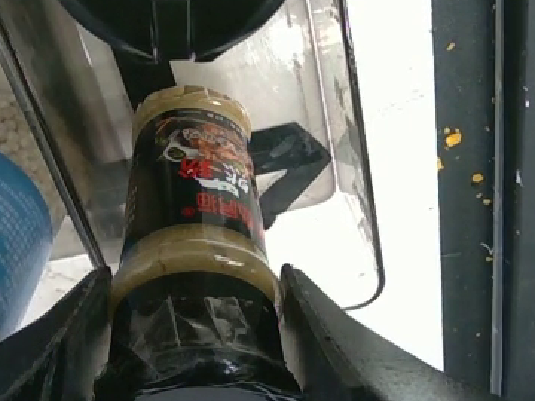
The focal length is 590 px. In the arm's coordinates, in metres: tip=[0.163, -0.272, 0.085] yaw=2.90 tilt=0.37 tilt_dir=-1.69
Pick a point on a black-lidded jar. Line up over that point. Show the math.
Black-lidded jar: pixel (195, 389)
Where the gripper would land: (199, 278)
Offset right in the image ≈ 0.003 m
Offset up in the image ≈ 0.010 m, after correcting for the viewing angle (in raw pixels, the point is below the landing spot)
Image right, in the arm's axes = (cos(yaw), sin(yaw)) = (cos(2.90), sin(2.90)) = (-0.971, 0.239)
Image up, in the arm's axes = (-sin(yaw), cos(yaw)) = (-0.239, -0.971)
Move = offset right × image right + offset up × image up = 0.003 × (-0.971, 0.239) + 0.010 × (-0.239, -0.971) = (-0.005, -0.009) m
Goal = tip + move = (0.163, -0.272) + (-0.005, -0.009) = (0.158, -0.281) m
Length of the move = √((-0.005)² + (-0.009)²) = 0.010 m
Already lined up (within 0.02 m)? 0.010 < 0.02, so yes
